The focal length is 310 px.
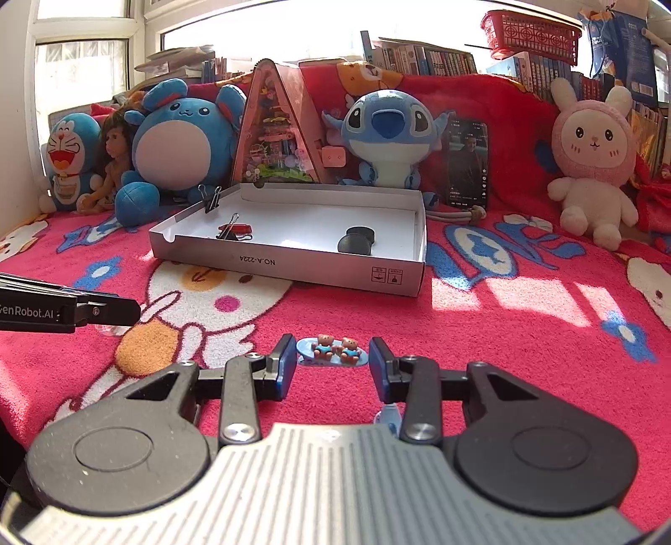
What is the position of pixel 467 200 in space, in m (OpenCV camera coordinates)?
(0.228, -0.111, 0.481)

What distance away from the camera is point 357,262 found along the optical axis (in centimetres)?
26.1

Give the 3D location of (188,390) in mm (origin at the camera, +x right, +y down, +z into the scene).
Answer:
(-37, 32, 71)

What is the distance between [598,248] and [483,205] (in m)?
0.211

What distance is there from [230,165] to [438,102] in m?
0.386

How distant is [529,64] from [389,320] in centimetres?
55.7

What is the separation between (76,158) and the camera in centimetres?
49.3

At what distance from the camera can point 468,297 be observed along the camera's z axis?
25.9 cm

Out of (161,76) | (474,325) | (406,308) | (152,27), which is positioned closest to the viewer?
(474,325)

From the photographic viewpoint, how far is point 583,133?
33.8 centimetres

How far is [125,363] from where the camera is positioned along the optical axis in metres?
0.188

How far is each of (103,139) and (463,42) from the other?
2.551ft

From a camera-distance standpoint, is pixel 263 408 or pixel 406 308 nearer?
pixel 263 408

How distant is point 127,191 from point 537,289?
558 millimetres

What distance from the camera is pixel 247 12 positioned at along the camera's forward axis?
64.2 cm

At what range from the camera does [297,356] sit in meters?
0.127

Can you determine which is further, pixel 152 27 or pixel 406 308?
pixel 152 27

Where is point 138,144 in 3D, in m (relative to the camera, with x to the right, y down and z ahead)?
(-0.336, -0.212, 0.441)

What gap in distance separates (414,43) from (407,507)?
671 millimetres

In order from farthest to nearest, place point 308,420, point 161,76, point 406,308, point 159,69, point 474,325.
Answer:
point 159,69 → point 161,76 → point 406,308 → point 474,325 → point 308,420

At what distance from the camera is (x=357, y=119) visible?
1.390 feet

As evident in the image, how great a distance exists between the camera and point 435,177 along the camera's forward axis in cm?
49.5
